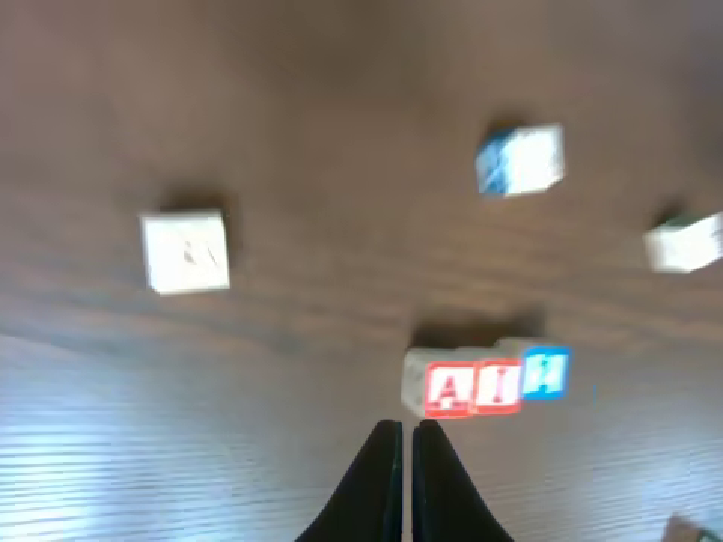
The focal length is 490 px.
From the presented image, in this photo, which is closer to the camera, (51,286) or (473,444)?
(51,286)

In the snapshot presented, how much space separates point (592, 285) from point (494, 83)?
0.153 metres

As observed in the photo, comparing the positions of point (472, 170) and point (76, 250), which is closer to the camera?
point (76, 250)

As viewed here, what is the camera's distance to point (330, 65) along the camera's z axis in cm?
26.7

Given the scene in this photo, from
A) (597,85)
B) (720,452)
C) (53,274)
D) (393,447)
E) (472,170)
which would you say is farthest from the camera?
(720,452)

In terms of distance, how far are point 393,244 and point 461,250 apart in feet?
0.147

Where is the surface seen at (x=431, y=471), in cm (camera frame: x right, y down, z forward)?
(1.0, 2.9, 7.0)

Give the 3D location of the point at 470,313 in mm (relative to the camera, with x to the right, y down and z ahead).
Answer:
(68, 27, 300)

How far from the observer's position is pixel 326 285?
27.2 cm

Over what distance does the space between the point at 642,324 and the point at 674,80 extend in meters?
0.185

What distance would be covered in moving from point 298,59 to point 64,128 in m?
0.116

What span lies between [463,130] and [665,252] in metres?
0.175

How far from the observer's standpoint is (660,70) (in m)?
0.341

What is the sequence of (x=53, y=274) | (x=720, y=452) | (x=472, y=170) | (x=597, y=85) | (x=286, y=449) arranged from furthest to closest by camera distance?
(x=720, y=452) > (x=597, y=85) > (x=472, y=170) > (x=286, y=449) > (x=53, y=274)

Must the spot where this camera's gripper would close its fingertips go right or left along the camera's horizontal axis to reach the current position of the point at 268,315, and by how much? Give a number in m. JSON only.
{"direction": "left", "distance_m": 0.056}

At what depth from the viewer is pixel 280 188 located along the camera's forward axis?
262 mm

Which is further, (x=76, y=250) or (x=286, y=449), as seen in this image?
(x=286, y=449)

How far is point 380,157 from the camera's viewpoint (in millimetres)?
278

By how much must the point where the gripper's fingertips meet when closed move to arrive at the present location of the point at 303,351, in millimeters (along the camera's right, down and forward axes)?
(-38, 10, 175)

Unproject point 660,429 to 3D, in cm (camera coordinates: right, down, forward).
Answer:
(23.1, 12.3, 35.7)

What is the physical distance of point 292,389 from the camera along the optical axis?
0.269 meters

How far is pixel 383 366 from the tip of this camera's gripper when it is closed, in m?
0.190

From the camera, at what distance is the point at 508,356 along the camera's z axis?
286 millimetres

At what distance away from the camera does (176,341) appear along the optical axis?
250mm

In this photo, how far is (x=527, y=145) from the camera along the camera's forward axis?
273 mm

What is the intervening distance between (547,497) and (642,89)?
0.299m

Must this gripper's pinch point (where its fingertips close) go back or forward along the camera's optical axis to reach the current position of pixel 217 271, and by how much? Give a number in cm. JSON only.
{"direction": "forward", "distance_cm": 13.0}
